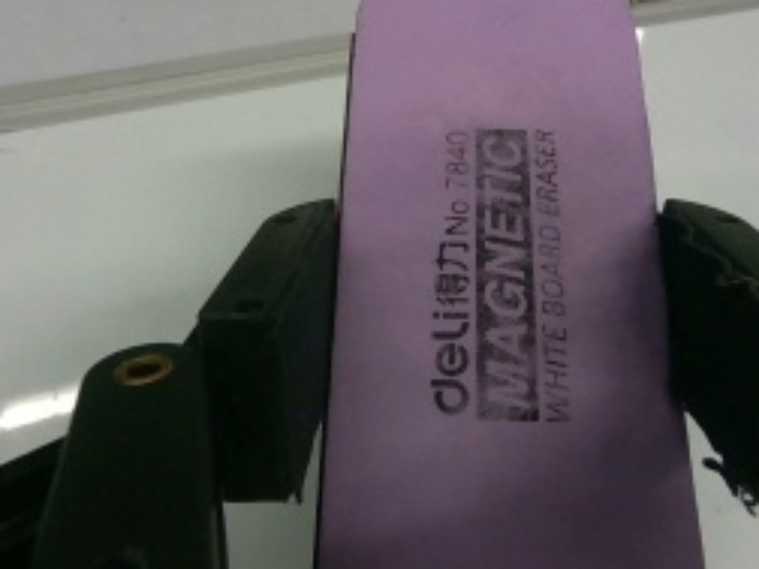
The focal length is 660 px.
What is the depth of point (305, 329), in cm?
7.7
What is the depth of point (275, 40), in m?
0.232
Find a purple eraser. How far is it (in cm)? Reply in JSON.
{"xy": [504, 480], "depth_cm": 7.8}
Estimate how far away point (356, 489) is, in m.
0.077
